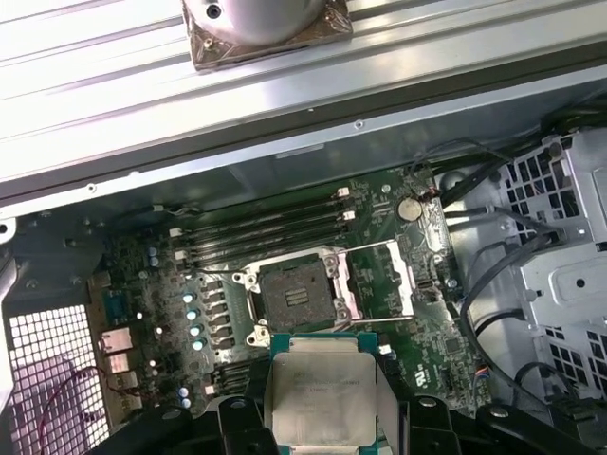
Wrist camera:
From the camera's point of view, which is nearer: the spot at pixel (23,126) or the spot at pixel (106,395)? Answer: The spot at pixel (106,395).
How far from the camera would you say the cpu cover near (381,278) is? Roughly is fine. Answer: 33 cm.
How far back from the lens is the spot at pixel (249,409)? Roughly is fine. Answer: 11 cm.
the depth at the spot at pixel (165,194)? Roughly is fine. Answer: 27 cm.
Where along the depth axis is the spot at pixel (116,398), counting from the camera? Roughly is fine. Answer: 30 cm.
